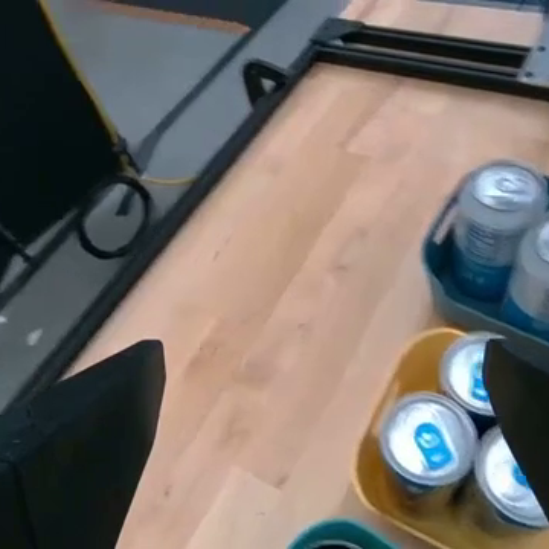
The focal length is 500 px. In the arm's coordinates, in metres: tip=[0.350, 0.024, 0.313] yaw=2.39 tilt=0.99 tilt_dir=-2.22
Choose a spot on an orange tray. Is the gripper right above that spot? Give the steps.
Orange tray: pixel (432, 525)
Going straight down, the gripper lands: below the image
Gap right in the image: about 0.048 m
Gap up in the image: about 0.017 m
Image right, in the arm's axes = (cos(yaw), sin(yaw)) = (cos(2.39), sin(2.39)) = (-0.731, 0.683)
Image up, in the arm's axes = (-sin(yaw), cos(yaw)) = (-0.683, -0.731)
Move = gap right * image right + gap up * image up = 0.048 * (-0.731, 0.683) + 0.017 * (-0.683, -0.731) = (-0.047, 0.020) m
Goal = tip + move = (0.350, 0.024) + (-0.047, 0.020) = (0.303, 0.044) m
Distance to move = sqrt((-0.047)^2 + 0.020^2) = 0.051 m
Lined up (within 0.02 m)? 0.051 >= 0.02, so no
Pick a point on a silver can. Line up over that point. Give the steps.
Silver can: pixel (504, 189)
Going straight down, the gripper lands: below the image
Gap right in the image: about 0.129 m
Gap up in the image: about 0.228 m
Image right, in the arm's axes = (cos(yaw), sin(yaw)) = (cos(2.39), sin(2.39)) = (-0.731, 0.683)
Image up, in the arm's axes = (-sin(yaw), cos(yaw)) = (-0.683, -0.731)
Move = gap right * image right + gap up * image up = 0.129 * (-0.731, 0.683) + 0.228 * (-0.683, -0.731) = (-0.250, -0.079) m
Goal = tip + move = (0.350, 0.024) + (-0.250, -0.079) = (0.100, -0.055) m
Distance to move = sqrt((-0.250)^2 + (-0.079)^2) = 0.262 m
Lined up before moving (within 0.02 m)? 0.262 >= 0.02, so no
